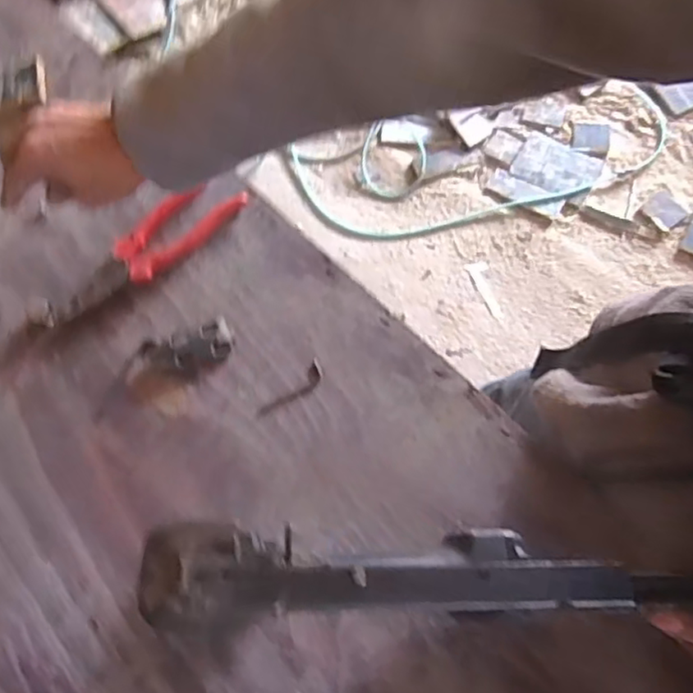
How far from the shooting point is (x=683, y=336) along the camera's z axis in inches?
17.48

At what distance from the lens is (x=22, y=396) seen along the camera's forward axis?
49.8 cm

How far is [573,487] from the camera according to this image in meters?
0.49

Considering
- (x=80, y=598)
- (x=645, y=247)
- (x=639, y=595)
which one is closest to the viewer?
(x=639, y=595)

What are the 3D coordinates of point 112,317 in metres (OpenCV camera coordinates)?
(-0.203, -0.024, 0.524)

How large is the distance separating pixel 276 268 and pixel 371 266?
39.51 inches

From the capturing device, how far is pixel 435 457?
19.56 inches

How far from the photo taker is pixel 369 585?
10.87 inches

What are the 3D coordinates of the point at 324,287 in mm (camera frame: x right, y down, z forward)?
(-21, -50, 550)

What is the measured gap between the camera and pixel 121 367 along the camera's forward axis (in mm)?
519

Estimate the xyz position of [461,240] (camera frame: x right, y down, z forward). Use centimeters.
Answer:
(27.5, -25.4, 157.7)

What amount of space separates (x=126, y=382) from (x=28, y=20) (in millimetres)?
406

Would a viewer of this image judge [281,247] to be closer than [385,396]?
No

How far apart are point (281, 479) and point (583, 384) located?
0.25 meters

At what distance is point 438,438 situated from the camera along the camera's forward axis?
0.50 meters

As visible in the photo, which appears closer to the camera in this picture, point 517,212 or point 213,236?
point 213,236

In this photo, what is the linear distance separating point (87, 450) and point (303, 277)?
9.27 inches

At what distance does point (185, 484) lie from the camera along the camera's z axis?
48.1 centimetres

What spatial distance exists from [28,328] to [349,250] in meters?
1.09

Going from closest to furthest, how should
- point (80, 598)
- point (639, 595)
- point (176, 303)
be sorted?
point (639, 595), point (80, 598), point (176, 303)

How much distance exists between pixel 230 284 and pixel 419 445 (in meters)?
0.21

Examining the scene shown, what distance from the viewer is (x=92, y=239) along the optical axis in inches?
22.14

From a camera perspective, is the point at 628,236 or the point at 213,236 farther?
the point at 628,236
